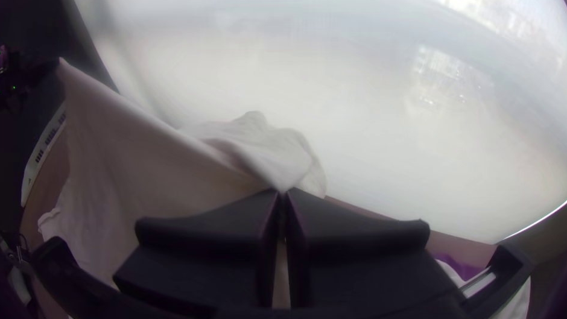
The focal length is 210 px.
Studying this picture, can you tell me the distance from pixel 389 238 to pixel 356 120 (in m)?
0.28

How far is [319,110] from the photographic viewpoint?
314 mm

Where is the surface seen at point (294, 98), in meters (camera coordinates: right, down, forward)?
(0.018, -0.097, 0.322)

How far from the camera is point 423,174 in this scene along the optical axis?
0.847 feet

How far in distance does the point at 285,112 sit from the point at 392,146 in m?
0.18

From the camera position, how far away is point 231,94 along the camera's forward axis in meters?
0.37

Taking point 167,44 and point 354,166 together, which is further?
point 167,44

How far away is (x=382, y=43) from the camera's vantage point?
0.22 meters

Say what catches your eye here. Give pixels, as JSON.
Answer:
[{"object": "shirt", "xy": [145, 161]}]

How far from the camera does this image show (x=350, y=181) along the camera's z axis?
0.27 m

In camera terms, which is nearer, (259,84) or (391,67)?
(391,67)

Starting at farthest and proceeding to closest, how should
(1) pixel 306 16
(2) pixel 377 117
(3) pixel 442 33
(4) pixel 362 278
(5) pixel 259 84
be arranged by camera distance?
(5) pixel 259 84
(2) pixel 377 117
(1) pixel 306 16
(3) pixel 442 33
(4) pixel 362 278

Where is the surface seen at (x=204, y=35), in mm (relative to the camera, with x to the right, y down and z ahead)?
(-149, -227, 315)

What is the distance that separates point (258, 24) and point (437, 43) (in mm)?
266

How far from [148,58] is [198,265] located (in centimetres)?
58.4

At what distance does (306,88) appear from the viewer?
304 millimetres

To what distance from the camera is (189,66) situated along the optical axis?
1.230 feet

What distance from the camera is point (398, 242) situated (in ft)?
0.13
